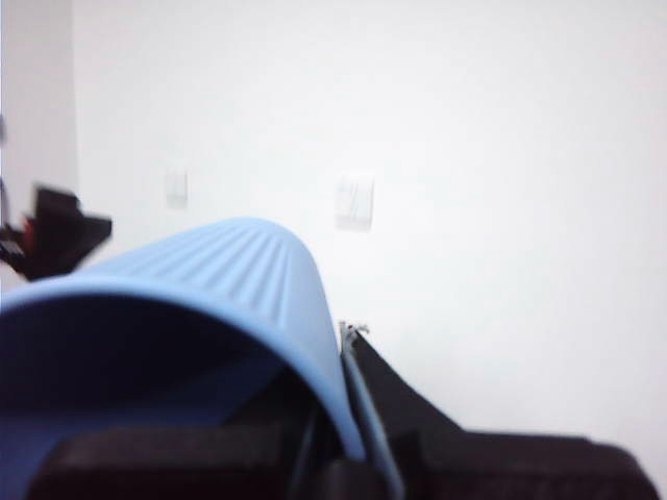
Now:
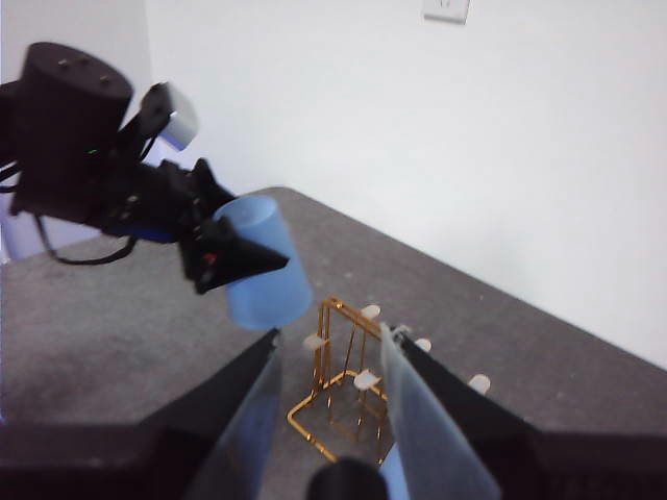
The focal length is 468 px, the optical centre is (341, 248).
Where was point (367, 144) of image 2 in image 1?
hidden
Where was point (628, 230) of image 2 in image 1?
[544, 400]
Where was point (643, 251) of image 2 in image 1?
[562, 418]
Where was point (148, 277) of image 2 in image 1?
out of view
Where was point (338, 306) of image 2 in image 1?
out of view
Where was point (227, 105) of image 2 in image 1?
hidden
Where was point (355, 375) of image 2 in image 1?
out of view
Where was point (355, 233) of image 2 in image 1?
hidden
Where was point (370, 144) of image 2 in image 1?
hidden
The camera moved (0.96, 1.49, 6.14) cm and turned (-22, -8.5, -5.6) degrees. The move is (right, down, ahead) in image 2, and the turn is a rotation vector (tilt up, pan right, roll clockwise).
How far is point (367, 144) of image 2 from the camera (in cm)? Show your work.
Match in image 1: hidden, so can't triangulate
Estimated depth ≈ 100.4 cm
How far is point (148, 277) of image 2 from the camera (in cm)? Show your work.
Match in image 1: out of view, so can't triangulate
Estimated depth ≈ 84.2 cm
